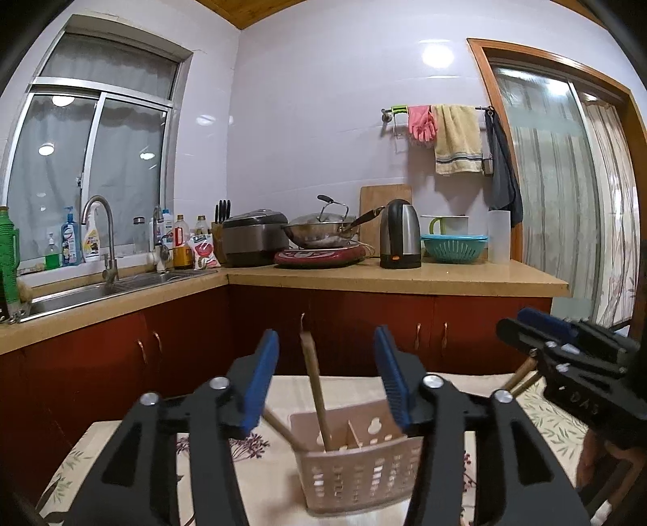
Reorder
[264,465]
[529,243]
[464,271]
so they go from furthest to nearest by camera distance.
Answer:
[529,243]
[464,271]
[264,465]

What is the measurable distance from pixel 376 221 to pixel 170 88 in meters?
1.710

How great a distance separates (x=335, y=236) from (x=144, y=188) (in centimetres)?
121.1

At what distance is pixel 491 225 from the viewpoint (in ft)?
2.686

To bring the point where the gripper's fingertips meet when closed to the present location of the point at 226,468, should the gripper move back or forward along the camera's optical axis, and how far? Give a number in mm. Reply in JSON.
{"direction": "back", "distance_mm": 87}

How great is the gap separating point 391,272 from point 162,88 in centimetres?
188.0

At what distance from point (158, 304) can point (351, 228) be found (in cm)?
72.0

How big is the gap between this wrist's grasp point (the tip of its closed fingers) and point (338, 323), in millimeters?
623

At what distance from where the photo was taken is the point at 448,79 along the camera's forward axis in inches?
35.30

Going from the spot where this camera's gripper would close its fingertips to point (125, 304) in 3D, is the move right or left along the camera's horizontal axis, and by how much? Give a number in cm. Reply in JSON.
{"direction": "left", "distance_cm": 54.2}

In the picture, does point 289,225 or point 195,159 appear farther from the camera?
point 195,159

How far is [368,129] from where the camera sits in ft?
3.739

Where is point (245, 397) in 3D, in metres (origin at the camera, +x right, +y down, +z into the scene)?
(-0.026, 0.041, 0.072)

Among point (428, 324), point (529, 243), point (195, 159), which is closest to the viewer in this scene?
point (428, 324)

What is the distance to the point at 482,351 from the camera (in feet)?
1.892

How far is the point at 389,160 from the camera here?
3.707ft

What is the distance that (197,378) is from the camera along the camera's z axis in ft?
2.388

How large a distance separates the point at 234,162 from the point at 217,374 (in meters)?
1.369

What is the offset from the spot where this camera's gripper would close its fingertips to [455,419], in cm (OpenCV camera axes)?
(3.9, 0.9, -7.4)

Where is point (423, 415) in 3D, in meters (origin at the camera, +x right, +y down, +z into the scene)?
(0.031, 0.045, 0.064)

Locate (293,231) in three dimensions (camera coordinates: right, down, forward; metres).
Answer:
(-0.125, -0.162, 0.977)

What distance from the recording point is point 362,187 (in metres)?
1.195

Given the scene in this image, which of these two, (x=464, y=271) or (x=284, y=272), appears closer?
(x=464, y=271)

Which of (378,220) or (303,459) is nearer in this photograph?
(303,459)

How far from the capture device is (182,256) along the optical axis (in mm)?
1073

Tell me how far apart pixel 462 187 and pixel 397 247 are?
57.9 centimetres

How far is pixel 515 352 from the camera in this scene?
1.752 ft
